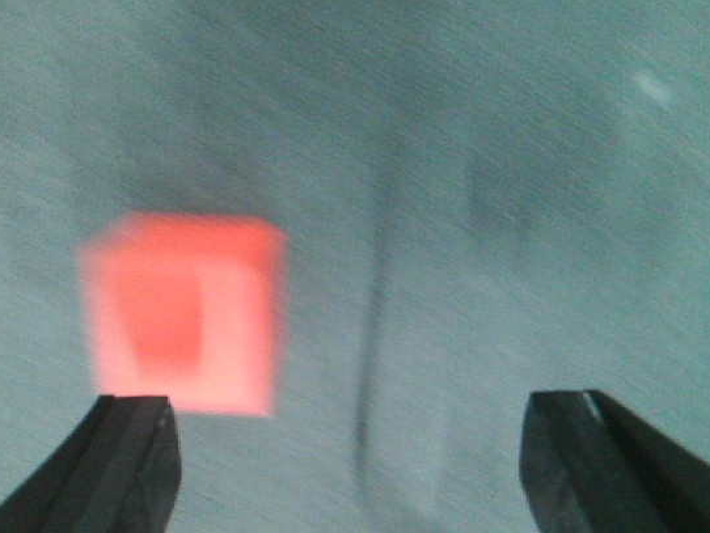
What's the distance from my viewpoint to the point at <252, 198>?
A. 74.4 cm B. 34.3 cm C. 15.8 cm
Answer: C.
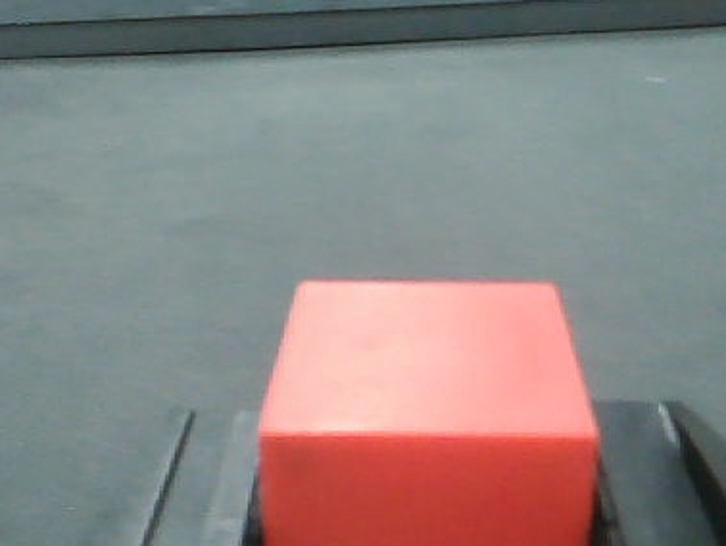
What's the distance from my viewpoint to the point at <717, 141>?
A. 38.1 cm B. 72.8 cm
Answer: B.
